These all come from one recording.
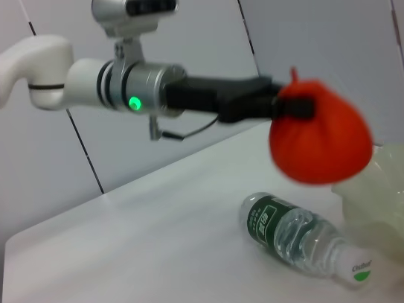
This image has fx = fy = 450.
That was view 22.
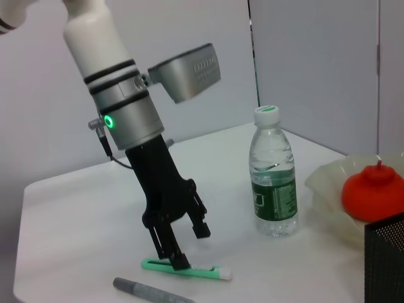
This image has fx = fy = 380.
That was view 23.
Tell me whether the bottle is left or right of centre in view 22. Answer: right
